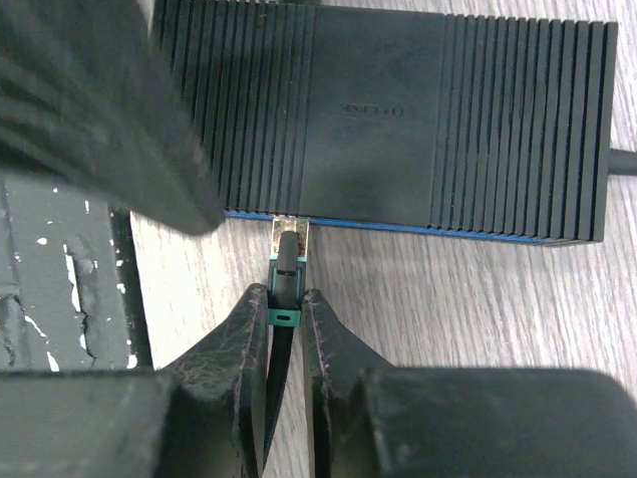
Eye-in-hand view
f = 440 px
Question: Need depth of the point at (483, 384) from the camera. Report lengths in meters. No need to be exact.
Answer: Approximately 0.03m.

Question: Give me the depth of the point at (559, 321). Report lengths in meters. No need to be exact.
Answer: I'd estimate 0.16m.

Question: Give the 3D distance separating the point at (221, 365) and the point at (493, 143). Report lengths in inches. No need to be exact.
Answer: Just about 4in.

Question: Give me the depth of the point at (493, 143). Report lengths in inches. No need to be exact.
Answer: Roughly 5in from the viewpoint.

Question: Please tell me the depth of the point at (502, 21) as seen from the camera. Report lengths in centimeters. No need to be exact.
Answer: Close to 13cm.

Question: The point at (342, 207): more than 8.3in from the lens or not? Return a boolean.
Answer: False

